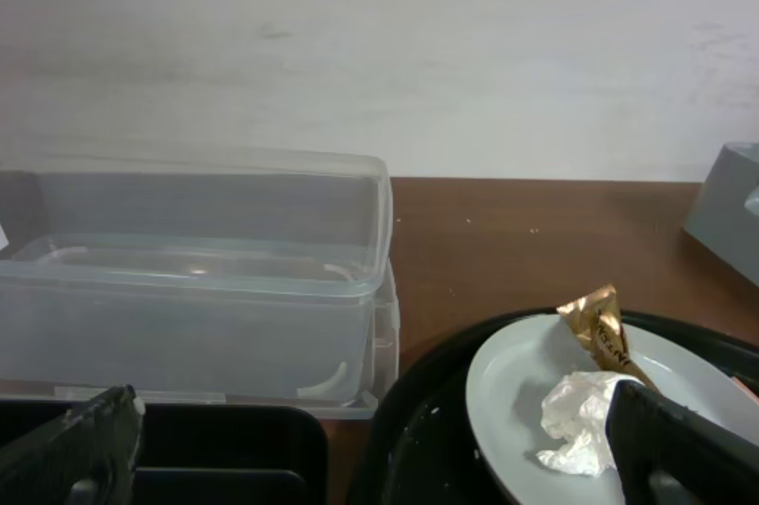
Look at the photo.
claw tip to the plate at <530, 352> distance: 27.6cm
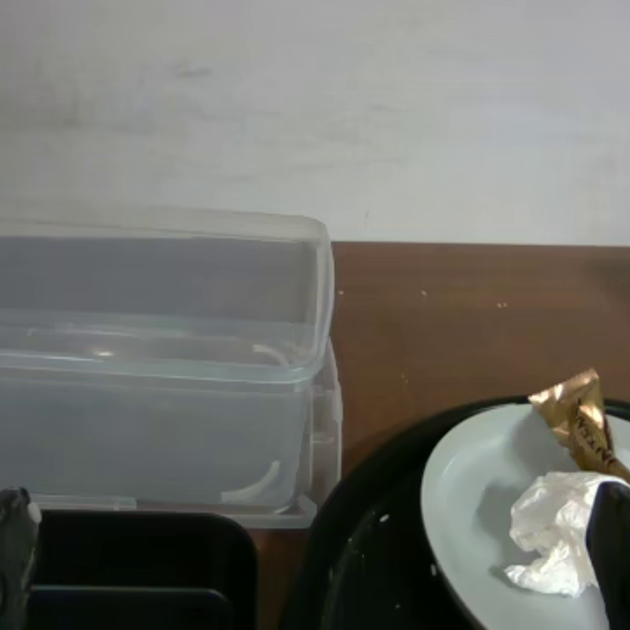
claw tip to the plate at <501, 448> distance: 27.8cm
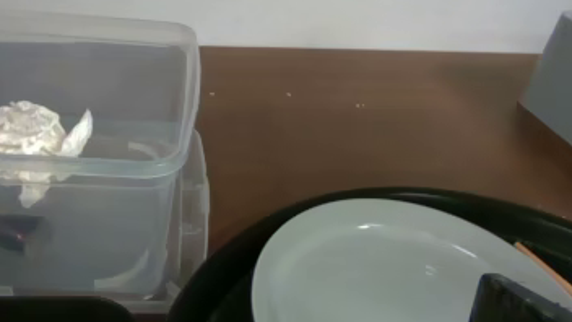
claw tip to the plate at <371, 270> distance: 26.0cm
